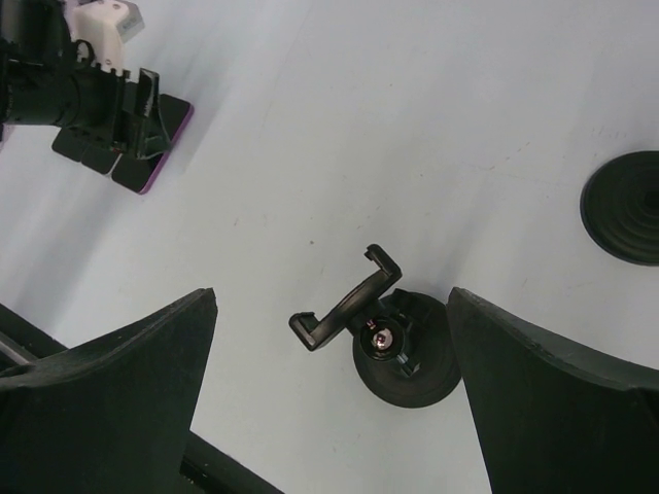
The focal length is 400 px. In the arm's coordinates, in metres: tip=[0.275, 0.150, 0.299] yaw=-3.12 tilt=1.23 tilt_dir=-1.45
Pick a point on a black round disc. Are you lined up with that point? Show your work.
Black round disc: at (621, 195)
Going straight down, the gripper lands at: (379, 331)
Error right in the picture ≈ 0.208 m
Error up in the picture ≈ 0.137 m
Picture right, in the arm's axes = (cos(yaw), sin(yaw)) = (cos(-3.12), sin(-3.12)) = (-1.000, -0.022)
Picture up, in the arm's axes = (-sin(yaw), cos(yaw)) = (0.022, -1.000)
Move = error right · picture right + error up · picture up = 0.208 · (-1.000, -0.022) + 0.137 · (0.022, -1.000) = (-0.205, -0.142) m
Target = tip + move = (0.275, 0.150) + (-0.205, -0.142) = (0.070, 0.008) m
Length of the move = √((-0.205)² + (-0.142)²) = 0.249 m
Lined up (within 0.02 m)? 0.249 ≥ 0.02, so no
